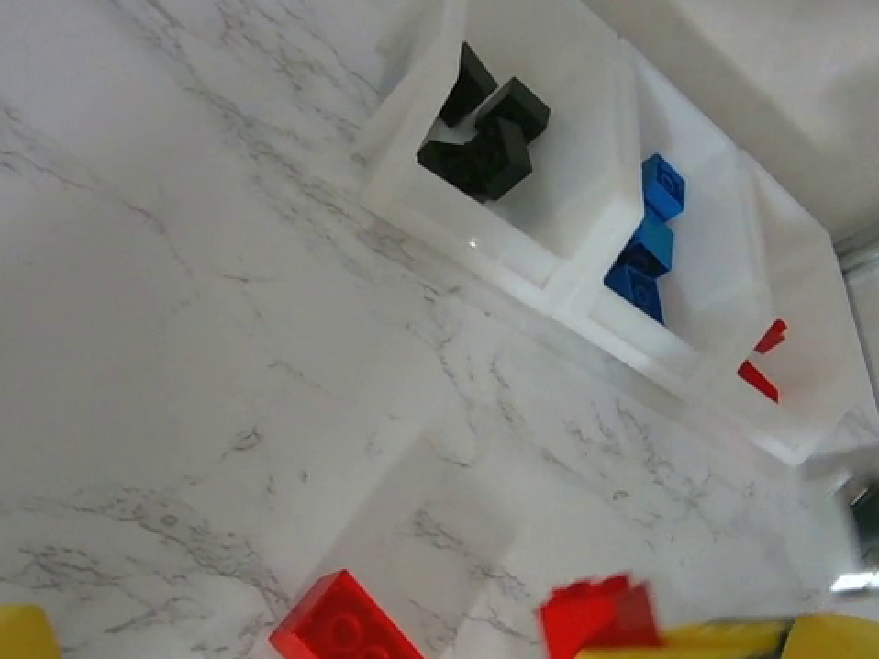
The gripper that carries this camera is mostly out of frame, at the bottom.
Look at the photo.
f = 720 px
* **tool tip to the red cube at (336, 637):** 160 millimetres
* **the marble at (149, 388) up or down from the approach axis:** down
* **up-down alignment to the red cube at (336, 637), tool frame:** down: 113 millimetres
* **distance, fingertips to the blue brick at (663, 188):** 447 millimetres
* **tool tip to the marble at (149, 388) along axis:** 162 millimetres
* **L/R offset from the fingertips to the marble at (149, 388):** left: 98 millimetres
